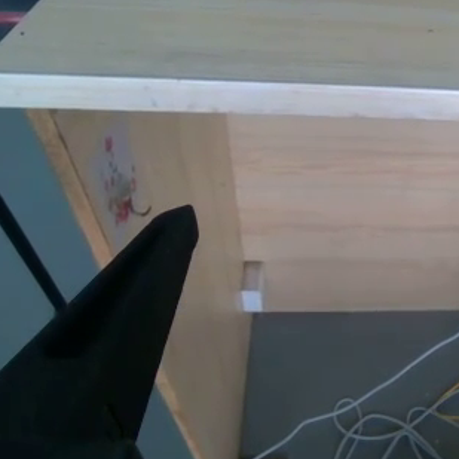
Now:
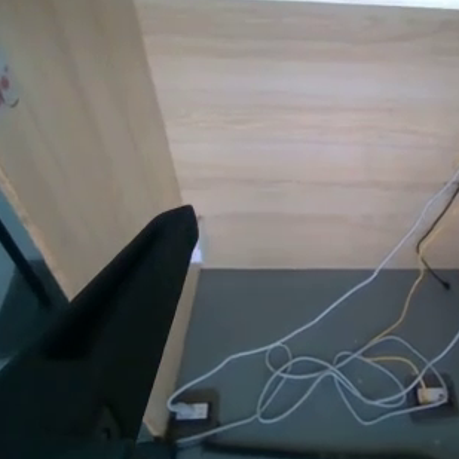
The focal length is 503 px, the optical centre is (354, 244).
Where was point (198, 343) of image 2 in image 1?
[259, 402]
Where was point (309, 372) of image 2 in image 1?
[383, 432]
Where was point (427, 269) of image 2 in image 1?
out of view
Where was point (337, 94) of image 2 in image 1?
[431, 138]
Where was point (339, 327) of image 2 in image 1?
[409, 379]
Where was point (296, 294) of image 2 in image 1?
[359, 342]
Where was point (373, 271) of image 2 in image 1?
[440, 313]
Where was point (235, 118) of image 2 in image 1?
[314, 163]
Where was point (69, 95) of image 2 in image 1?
[176, 174]
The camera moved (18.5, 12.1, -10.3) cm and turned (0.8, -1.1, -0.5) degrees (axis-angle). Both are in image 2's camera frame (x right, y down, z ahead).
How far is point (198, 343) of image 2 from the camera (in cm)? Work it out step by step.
Match in image 1: (259, 402)
Lens distortion: small
With the camera's turn undone = (259, 402) rotated by (-0.8, 1.1, 0.5) degrees = (267, 408)
Parallax in x = 267 - 198 = 69 px
Pixels from centre = 267 - 354 = -87 px
Depth = (focal length * move right - pixels from centre * move ahead) / parallax = (503 * 18.5 - (-87) * (-10.3)) / 69 = (9305.5 - 896.1) / 69 = 8409.4 / 69 = 121.9 cm
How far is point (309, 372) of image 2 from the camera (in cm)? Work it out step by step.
Match in image 1: (383, 432)
Lens distortion: small
With the camera's turn undone = (383, 432) rotated by (-0.8, 1.1, 0.5) degrees = (391, 441)
Parallax in x = 391 - 309 = 82 px
Pixels from centre = 391 - 354 = 37 px
Depth = (focal length * move right - pixels from centre * move ahead) / parallax = (503 * 18.5 - 37 * (-10.3)) / 82 = (9305.5 - (-381.1)) / 82 = 9686.6 / 82 = 118.1 cm
